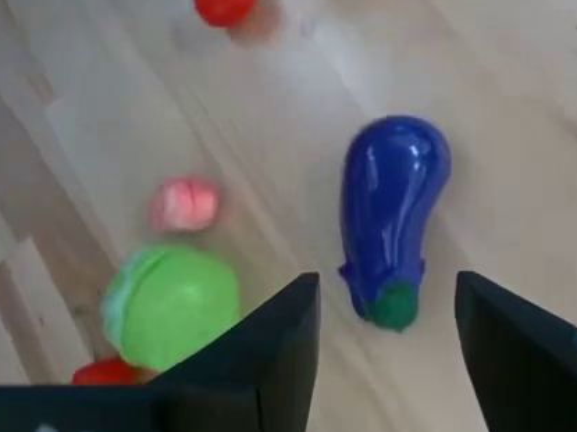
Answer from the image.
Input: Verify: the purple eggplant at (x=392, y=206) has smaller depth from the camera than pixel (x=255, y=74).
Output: yep
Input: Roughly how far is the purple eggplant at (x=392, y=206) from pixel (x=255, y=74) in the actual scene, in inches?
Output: ~3.6 in
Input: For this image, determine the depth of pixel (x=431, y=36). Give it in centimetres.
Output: ~16.2 cm
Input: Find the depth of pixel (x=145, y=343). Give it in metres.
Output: ~0.173 m
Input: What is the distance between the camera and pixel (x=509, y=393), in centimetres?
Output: ~7.3 cm
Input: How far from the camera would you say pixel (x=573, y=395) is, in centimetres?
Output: ~5.5 cm
